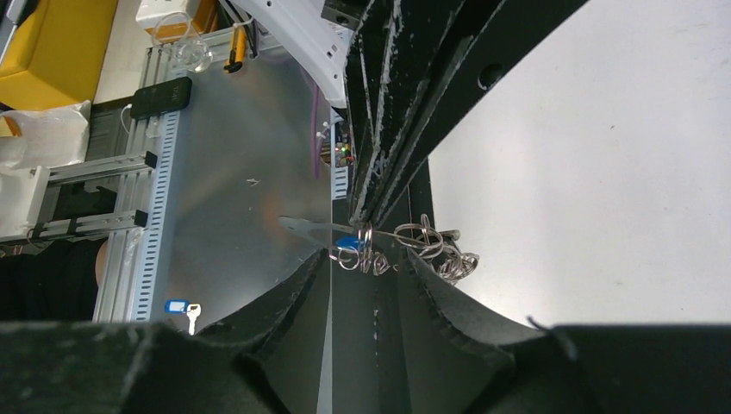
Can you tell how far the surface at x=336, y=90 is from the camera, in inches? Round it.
20in
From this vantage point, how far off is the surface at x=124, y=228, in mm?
697mm
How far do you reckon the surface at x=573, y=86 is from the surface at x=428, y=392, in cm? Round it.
63cm
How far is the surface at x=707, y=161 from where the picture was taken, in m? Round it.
0.50m
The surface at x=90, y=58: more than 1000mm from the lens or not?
yep
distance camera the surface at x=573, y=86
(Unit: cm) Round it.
57cm
